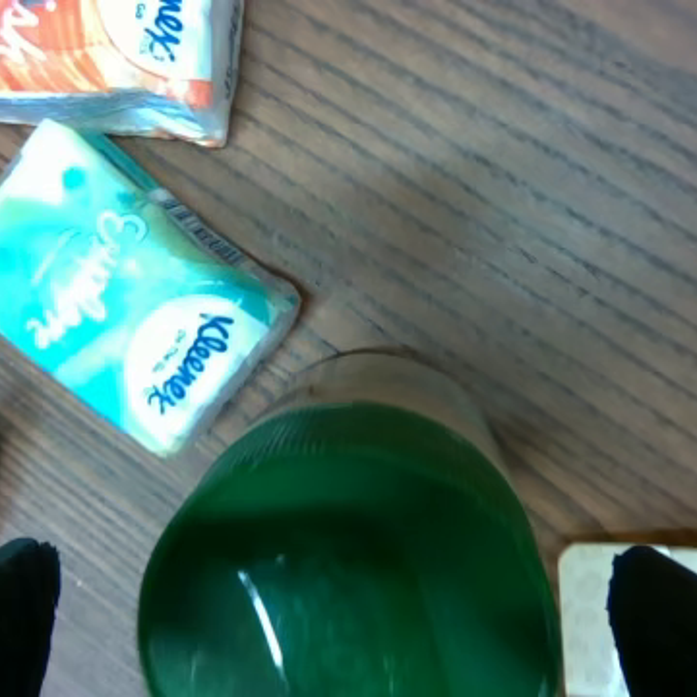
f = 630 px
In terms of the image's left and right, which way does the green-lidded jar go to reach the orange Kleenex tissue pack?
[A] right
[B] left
[B] left
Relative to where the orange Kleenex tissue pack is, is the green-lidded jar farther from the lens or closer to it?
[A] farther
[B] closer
[B] closer
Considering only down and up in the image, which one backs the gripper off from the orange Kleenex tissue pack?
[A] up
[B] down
[B] down
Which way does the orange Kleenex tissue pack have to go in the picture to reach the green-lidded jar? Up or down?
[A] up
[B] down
[B] down
